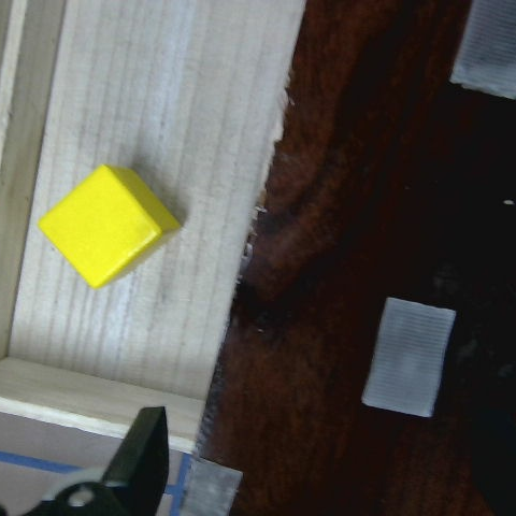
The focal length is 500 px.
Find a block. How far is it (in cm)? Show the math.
Pixel: (111, 219)
Edges: (76, 187), (138, 258)
Apparent size = sqrt((138 - 76)**2 + (258 - 187)**2) = 94 px
Real size ~ 4.8 cm
Depth = focal length * real size / apparent size = 500 * 4.8 / 94 = 25.5 cm
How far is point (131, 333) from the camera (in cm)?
31.8
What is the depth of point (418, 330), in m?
0.193
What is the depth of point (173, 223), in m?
0.292
